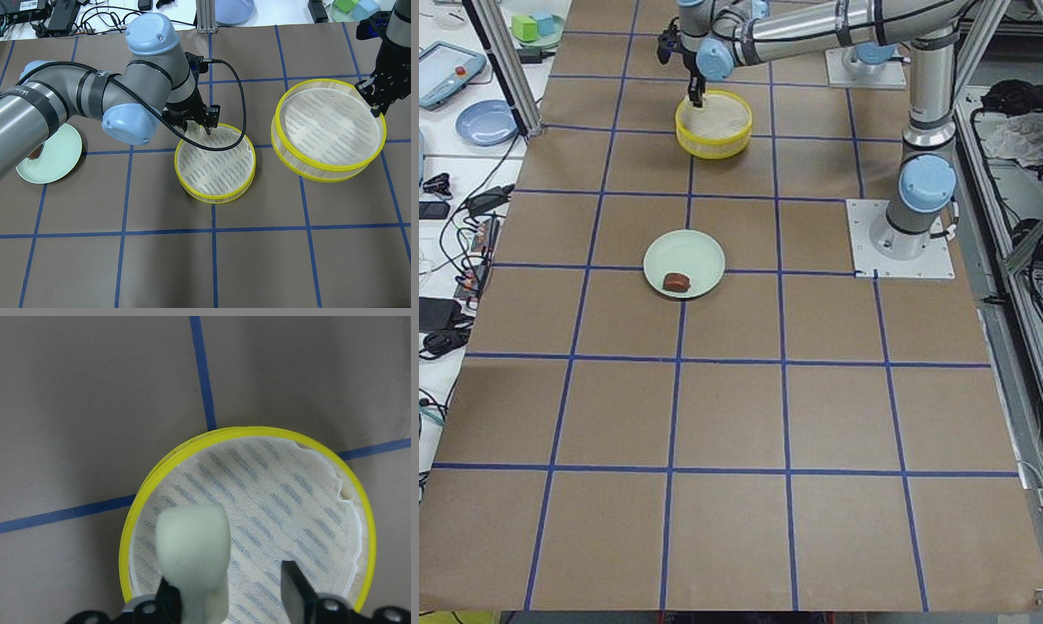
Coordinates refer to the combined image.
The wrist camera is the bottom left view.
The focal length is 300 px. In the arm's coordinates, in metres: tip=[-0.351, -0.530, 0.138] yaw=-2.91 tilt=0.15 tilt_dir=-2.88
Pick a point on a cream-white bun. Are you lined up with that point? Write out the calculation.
Cream-white bun: at (192, 547)
Spot straight below the gripper: (229, 577)
Error right in the image ~ -0.021 m
Error up in the image ~ 0.023 m
Image right, in the arm's axes = (cos(yaw), sin(yaw)) = (cos(-2.91), sin(-2.91)) = (-0.973, -0.230)
Image up, in the arm's axes = (-sin(yaw), cos(yaw)) = (0.230, -0.973)
Move = error right * image right + error up * image up = -0.021 * (-0.973, -0.230) + 0.023 * (0.230, -0.973) = (0.026, -0.018) m
Target = tip + move = (-0.351, -0.530) + (0.026, -0.018) = (-0.325, -0.548) m
Distance to move = sqrt(0.026**2 + (-0.018)**2) = 0.032 m
Lined up (within 0.02 m)? 0.032 >= 0.02, so no
